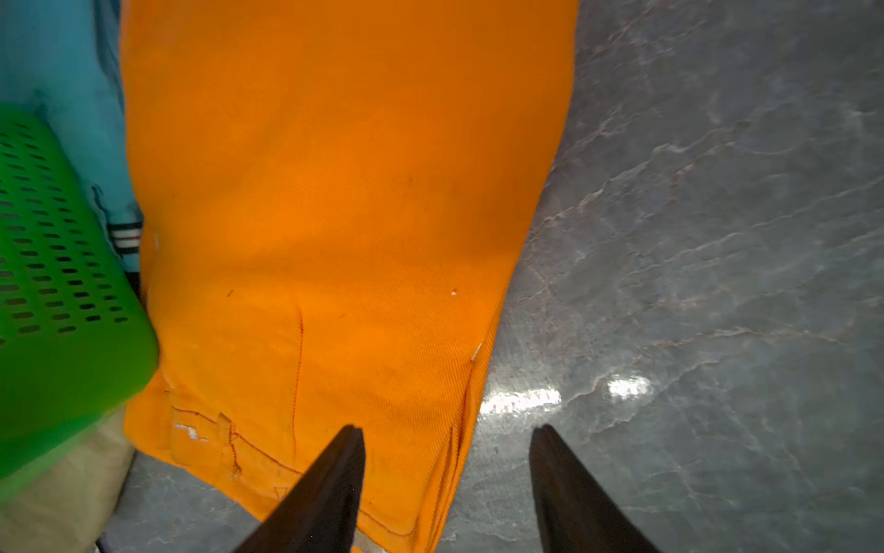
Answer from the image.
jaw tips to the bright green shallow plastic basket at pixel (78, 340) forward along the gripper's axis = 69 mm
end effector lateral offset to the bright green shallow plastic basket at pixel (78, 340) = 196 mm left
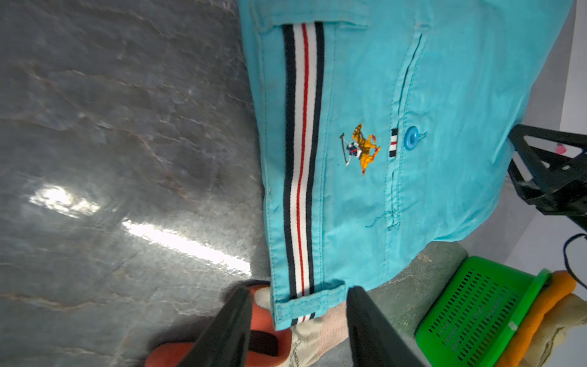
jaw tips to the green basket at pixel (465, 331) forward along the gripper's axis = 128 mm
end effector lateral offset to the green basket at pixel (465, 331) = 273 mm right
